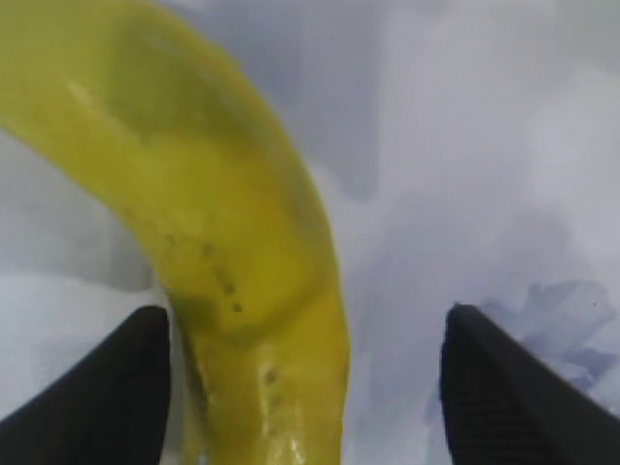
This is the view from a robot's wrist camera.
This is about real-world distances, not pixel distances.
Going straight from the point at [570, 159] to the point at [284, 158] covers 10.9 cm.
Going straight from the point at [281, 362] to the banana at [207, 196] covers 3.4 cm.
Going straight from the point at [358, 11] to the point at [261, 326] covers 7.7 cm.
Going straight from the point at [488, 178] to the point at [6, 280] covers 12.2 cm.
